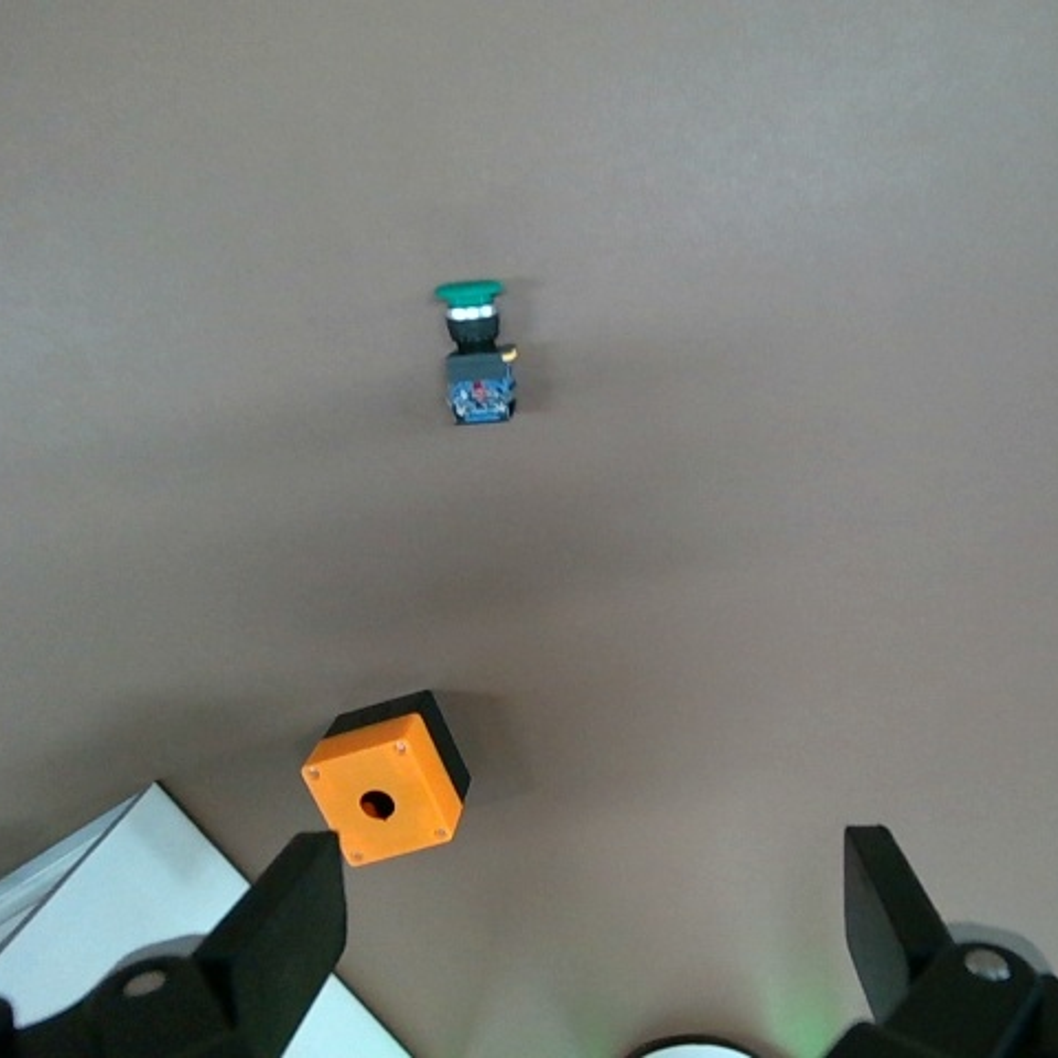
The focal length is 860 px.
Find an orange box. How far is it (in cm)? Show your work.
Position in the image: (389, 776)
Opposite edges: (356, 710), (418, 847)
Apparent size = √((418 - 356)² + (847 - 710)²) = 150 px
Real size ≈ 9.9 cm
Depth = focal length · real size / apparent size = 860 · 9.9 / 150 = 56.8 cm
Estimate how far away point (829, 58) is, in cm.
45.4
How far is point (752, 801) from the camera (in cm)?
60.2
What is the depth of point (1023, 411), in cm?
51.4
